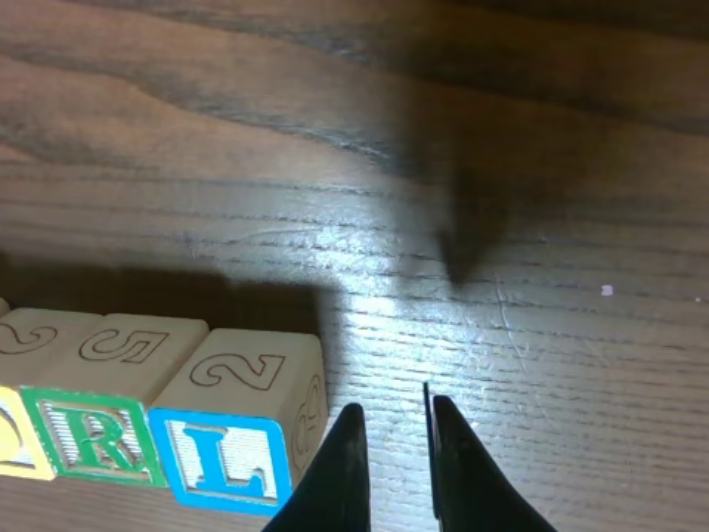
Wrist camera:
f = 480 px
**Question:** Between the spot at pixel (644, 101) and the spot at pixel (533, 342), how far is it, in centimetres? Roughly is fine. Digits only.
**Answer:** 6

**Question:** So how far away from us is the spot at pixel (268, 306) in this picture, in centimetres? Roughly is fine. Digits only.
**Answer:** 12

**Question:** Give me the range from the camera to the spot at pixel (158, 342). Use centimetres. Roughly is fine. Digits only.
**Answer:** 12

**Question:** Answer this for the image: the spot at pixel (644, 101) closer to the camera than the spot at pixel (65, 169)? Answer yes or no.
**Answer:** yes

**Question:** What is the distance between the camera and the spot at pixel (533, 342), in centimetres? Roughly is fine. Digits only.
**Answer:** 11

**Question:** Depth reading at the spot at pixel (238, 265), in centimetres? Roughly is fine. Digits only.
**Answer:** 12

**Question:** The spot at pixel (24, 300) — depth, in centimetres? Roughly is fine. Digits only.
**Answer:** 14

